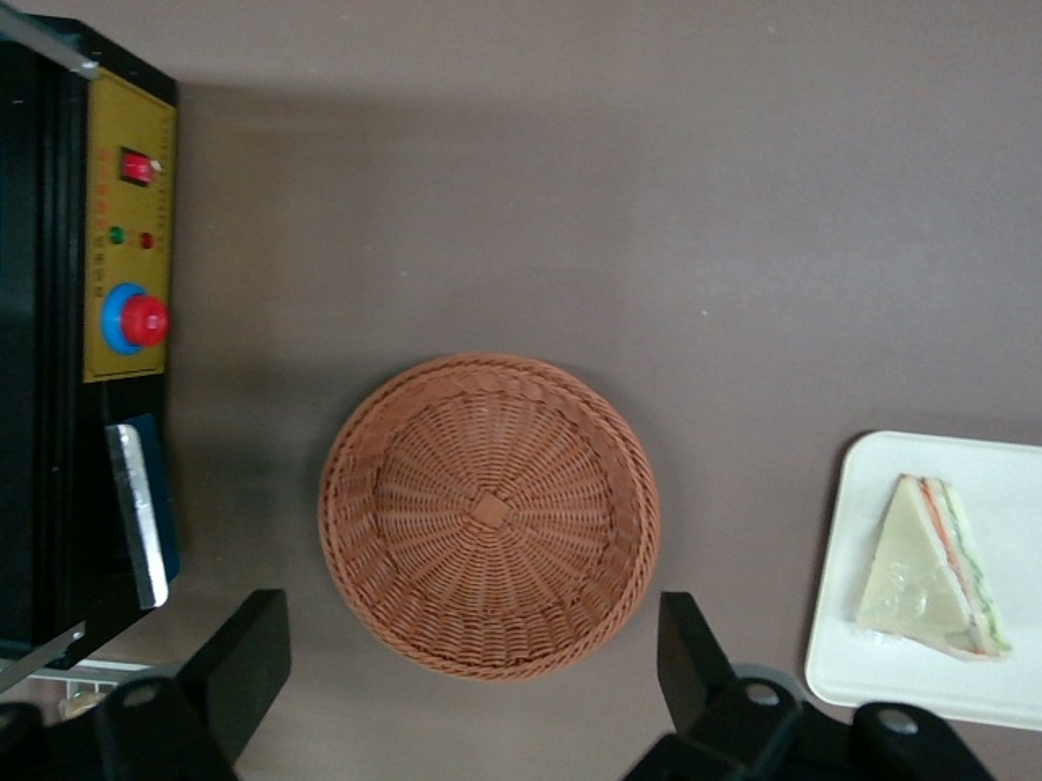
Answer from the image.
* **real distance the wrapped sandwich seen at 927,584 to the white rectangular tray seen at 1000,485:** 10.8 cm.
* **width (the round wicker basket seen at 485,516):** 28.8 cm.
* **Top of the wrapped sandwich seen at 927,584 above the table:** 6.7 cm.
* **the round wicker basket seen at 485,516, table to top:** 5.8 cm.
